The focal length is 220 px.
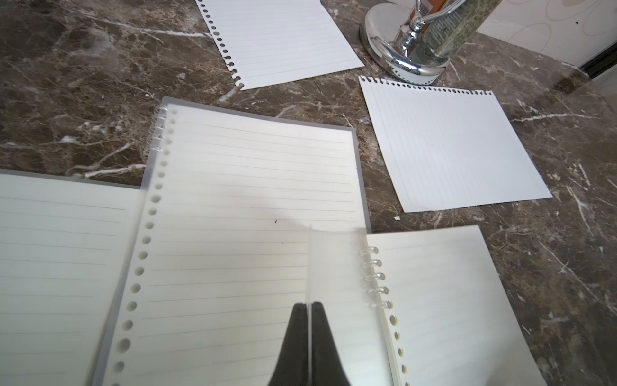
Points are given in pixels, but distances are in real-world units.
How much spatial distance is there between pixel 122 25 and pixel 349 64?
256 millimetres

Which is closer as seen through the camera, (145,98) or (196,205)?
(196,205)

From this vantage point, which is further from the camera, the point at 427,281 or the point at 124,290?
the point at 427,281

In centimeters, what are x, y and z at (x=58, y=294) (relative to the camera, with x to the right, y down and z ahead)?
(-14.8, 5.8, 12.9)

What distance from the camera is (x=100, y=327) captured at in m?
0.128

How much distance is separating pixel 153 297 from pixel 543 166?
19.31 inches

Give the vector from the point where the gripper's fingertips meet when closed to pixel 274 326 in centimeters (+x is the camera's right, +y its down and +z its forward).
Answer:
(-2.2, 3.7, 5.5)

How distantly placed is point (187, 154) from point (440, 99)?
0.335m

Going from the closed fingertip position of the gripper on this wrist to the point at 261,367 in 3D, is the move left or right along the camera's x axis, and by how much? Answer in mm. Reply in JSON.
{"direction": "left", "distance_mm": 29}

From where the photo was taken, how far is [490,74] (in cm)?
38.2

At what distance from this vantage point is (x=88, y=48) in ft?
0.663

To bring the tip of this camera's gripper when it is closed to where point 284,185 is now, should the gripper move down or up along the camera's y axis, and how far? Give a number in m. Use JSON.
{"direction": "up", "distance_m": 0.056}

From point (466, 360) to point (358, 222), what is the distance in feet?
0.440

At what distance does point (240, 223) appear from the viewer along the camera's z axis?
17.1 cm

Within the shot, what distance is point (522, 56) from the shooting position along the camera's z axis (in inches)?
17.66

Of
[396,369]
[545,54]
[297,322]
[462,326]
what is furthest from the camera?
[545,54]

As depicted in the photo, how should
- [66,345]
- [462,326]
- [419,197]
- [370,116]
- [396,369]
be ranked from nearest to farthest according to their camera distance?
[66,345] < [396,369] < [462,326] < [419,197] < [370,116]

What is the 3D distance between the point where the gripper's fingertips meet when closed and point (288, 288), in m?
0.070

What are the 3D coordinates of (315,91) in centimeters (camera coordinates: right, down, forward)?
(1.1, -11.1, 25.6)

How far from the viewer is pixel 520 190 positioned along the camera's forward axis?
0.922 ft

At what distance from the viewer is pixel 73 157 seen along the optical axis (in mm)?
164

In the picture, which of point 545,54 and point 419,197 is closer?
point 419,197

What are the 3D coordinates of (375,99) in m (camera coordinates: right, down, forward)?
(0.089, -0.111, 0.277)

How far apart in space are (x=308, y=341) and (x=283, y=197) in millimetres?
125

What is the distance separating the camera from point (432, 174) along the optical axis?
0.826 feet

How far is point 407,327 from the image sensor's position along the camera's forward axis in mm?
174

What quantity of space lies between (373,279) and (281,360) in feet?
0.445
